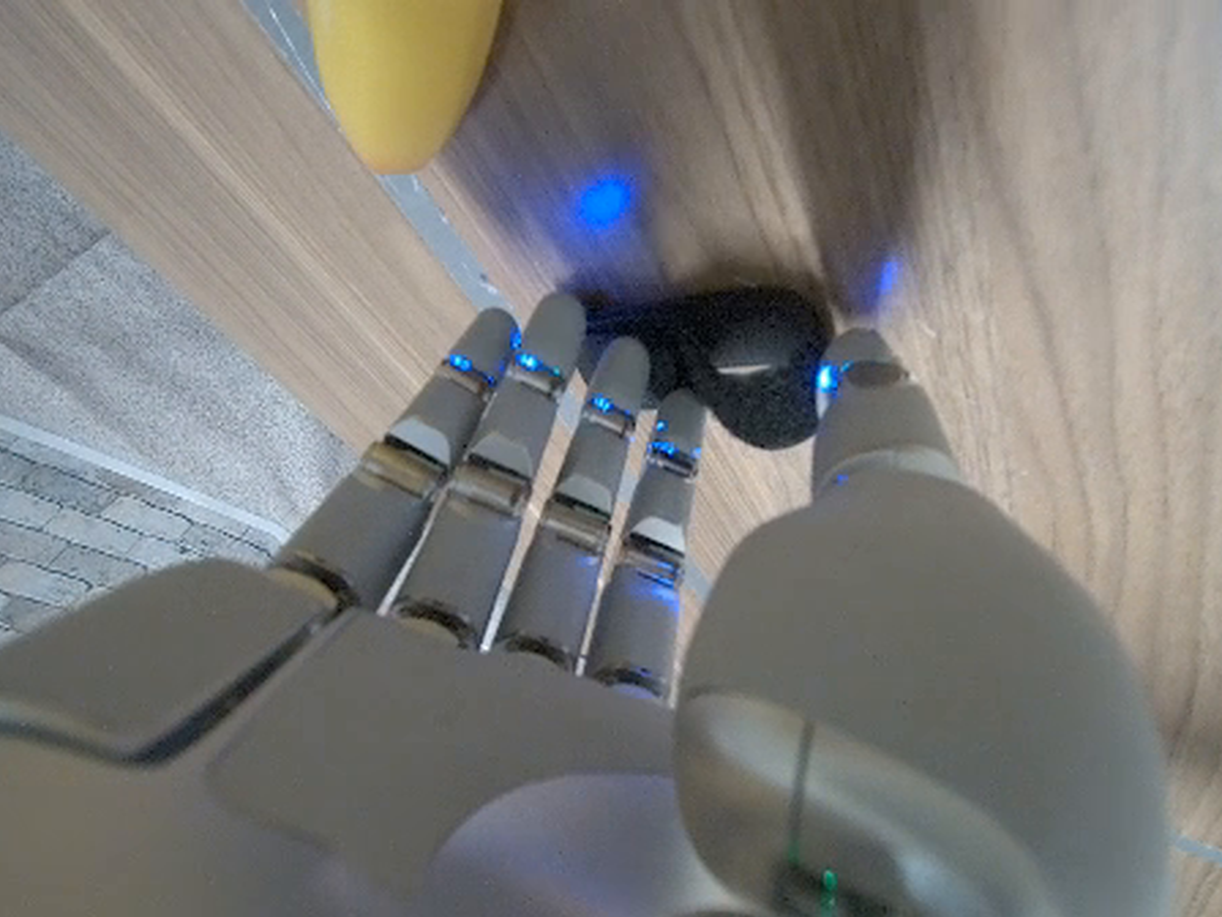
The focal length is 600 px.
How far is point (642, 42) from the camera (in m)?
0.121
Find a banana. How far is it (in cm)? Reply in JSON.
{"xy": [405, 66], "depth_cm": 11.8}
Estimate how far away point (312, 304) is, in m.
0.286
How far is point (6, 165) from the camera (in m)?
0.323
